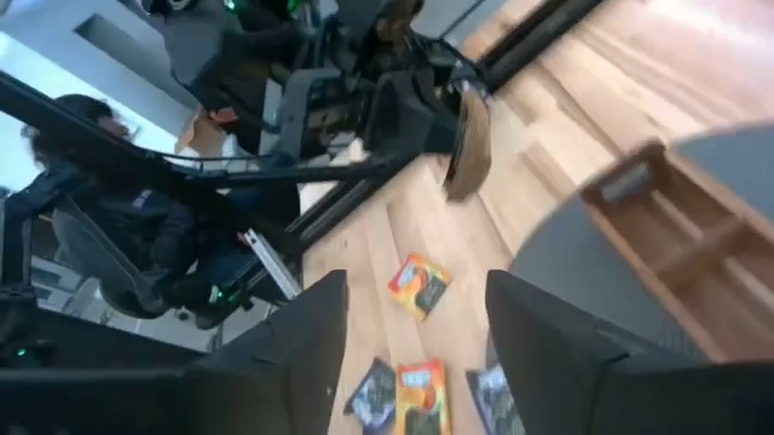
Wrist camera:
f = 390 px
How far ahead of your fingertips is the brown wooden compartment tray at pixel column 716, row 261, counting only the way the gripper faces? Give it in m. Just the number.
0.158

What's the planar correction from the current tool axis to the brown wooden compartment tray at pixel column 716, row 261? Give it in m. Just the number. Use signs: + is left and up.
[-0.231, -0.071]

